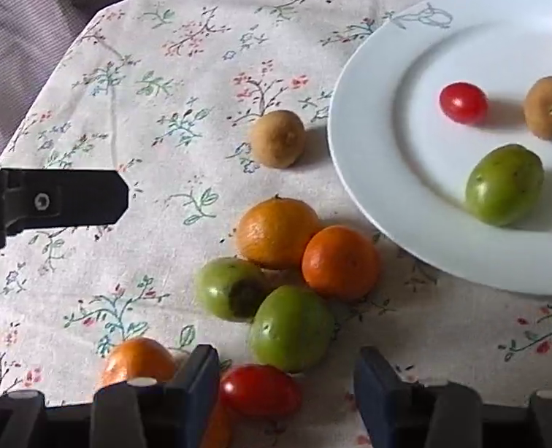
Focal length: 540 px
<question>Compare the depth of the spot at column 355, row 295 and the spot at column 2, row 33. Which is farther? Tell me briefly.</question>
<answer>The spot at column 2, row 33, I'd say.</answer>
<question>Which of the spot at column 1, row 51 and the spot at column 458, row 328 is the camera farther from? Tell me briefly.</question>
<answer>That would be the spot at column 1, row 51.</answer>
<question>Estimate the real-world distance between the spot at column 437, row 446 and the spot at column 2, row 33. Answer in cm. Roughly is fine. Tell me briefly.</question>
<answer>About 66 centimeters apart.</answer>
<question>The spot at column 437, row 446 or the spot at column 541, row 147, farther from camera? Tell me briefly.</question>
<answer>The spot at column 541, row 147, by depth.</answer>
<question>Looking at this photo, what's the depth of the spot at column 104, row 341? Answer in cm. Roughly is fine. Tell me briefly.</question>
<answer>I'd say 24 centimeters.</answer>
